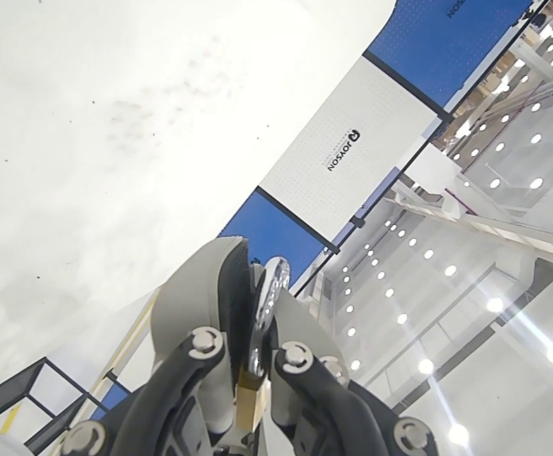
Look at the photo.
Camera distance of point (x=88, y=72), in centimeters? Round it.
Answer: 14 cm.
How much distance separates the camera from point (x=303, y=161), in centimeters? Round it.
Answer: 341 cm.
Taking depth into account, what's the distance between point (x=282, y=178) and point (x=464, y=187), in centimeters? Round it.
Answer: 379 cm.
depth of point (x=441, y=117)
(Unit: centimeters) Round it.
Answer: 315 cm.
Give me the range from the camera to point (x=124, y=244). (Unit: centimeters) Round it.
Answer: 31 cm.
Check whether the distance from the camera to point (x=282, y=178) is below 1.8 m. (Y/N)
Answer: N.
